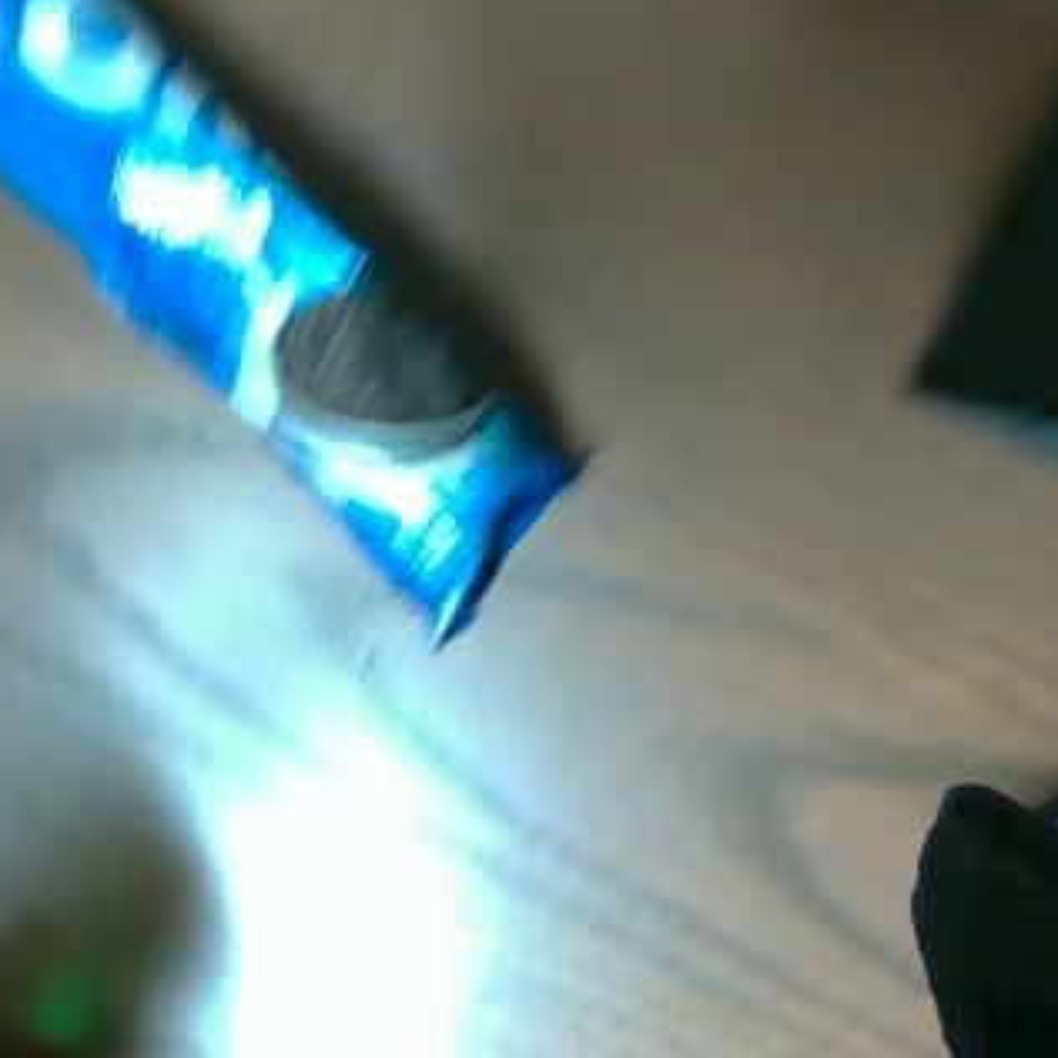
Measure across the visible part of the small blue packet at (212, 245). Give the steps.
True size ≈ 4.6 cm
Opposite edges: (134, 324), (284, 175)
Apparent size = √((284 - 134)² + (324 - 175)²) = 211 px
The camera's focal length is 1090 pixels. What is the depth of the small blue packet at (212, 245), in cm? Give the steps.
Distance = focal length · true size / apparent size = 1090 · 4.6 / 211 = 23.8 cm
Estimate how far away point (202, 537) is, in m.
0.27
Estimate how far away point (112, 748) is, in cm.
27.9
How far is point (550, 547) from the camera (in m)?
0.27
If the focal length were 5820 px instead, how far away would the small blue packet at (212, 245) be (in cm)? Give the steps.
Distance = focal length · true size / apparent size = 5820 · 4.6 / 211 = 126.9 cm
